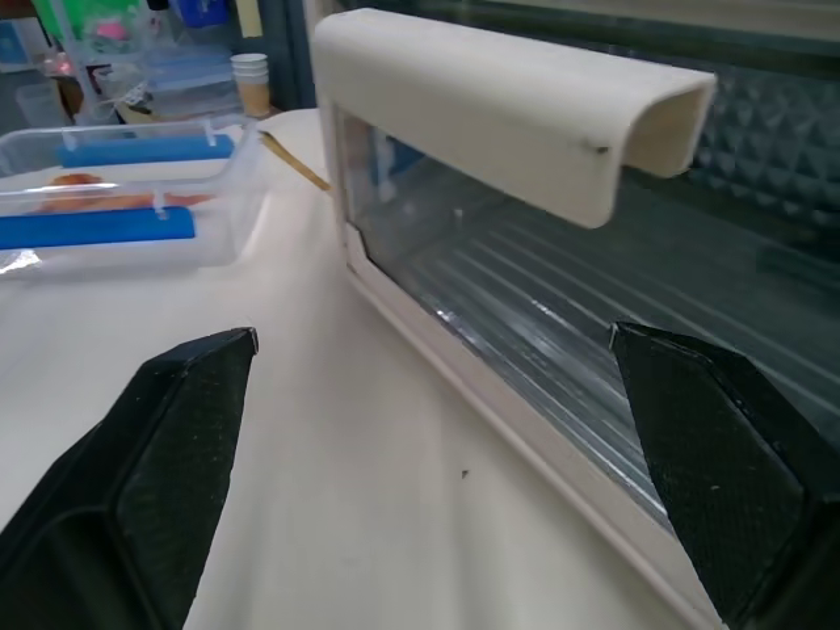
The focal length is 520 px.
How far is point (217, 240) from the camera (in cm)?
35.3
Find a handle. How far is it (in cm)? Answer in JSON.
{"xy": [512, 104], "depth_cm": 11.8}
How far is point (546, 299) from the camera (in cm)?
27.8
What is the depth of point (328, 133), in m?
0.253
